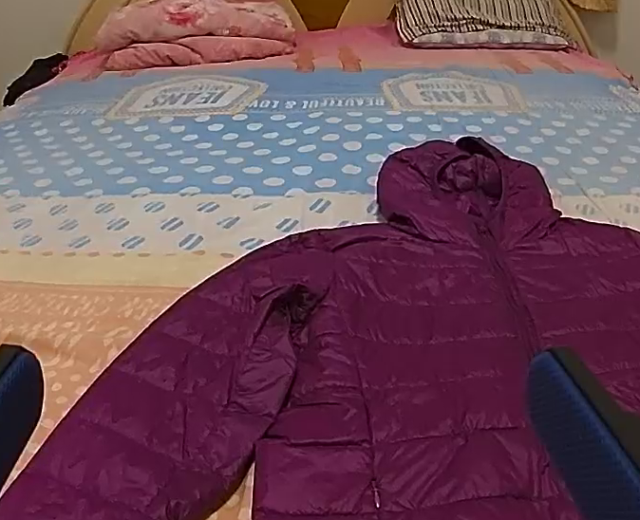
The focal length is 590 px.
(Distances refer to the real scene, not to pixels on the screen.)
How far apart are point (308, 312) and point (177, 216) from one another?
1.002ft

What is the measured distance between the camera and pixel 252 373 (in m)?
0.463

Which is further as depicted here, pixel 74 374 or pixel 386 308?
pixel 386 308

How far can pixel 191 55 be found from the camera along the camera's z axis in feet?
4.923

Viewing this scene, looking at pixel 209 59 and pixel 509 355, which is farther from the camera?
pixel 209 59

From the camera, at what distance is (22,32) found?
1998 millimetres

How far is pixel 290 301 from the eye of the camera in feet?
1.726

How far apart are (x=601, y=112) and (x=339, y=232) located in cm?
75.7

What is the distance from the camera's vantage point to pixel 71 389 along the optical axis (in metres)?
0.472

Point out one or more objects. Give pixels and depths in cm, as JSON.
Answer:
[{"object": "folded pink blanket", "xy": [192, 19], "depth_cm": 150.1}, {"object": "striped pillow", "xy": [476, 0], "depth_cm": 165.0}, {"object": "purple hooded puffer jacket", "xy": [427, 400], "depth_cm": 44.3}]

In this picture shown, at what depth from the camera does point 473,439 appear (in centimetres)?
40.3

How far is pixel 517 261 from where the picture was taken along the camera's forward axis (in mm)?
622

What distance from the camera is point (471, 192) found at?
0.758 m

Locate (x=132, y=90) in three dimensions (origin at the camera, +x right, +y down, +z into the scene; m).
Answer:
(-0.447, -0.398, 1.304)

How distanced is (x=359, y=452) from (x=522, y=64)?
1366mm

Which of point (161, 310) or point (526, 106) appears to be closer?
point (161, 310)

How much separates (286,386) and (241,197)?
39.5 centimetres

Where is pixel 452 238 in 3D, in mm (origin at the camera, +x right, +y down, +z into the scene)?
(151, -22, 658)
